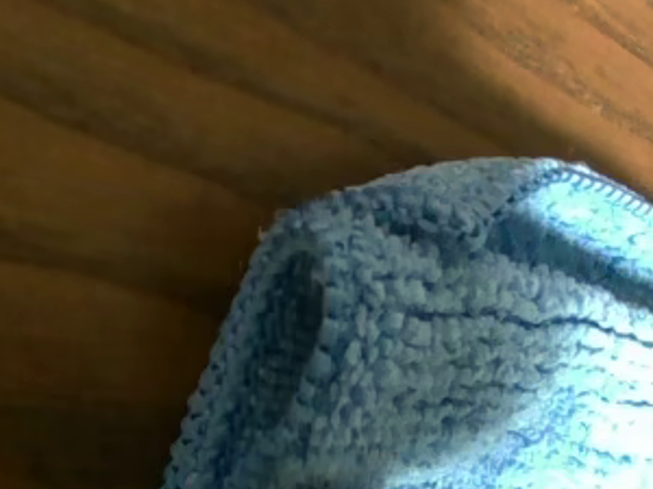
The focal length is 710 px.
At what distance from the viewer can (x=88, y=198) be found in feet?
0.24

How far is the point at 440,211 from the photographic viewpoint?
0.09 m

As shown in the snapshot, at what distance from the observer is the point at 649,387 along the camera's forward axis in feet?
0.39

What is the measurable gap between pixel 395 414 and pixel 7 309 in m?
0.05

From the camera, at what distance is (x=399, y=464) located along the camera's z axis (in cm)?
9.1

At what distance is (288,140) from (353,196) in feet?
0.04

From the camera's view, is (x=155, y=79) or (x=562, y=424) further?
(x=562, y=424)

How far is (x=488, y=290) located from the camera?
0.10 metres

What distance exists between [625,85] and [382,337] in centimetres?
7.2

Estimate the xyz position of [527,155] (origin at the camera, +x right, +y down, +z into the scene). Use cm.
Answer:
(3.2, -1.4, 11.3)

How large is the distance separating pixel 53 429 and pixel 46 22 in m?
0.04

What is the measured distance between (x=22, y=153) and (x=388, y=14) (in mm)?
49

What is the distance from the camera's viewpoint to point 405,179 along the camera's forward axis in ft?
0.30

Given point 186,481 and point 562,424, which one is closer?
point 186,481

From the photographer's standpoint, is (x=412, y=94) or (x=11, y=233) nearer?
(x=11, y=233)

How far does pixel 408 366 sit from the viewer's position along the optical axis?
8.9cm

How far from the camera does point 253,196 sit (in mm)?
86

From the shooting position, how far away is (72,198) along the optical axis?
0.07m

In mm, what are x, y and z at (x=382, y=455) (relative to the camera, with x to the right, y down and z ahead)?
(7, 27, 88)

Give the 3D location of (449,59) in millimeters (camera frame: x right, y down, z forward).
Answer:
(17, -26, 101)
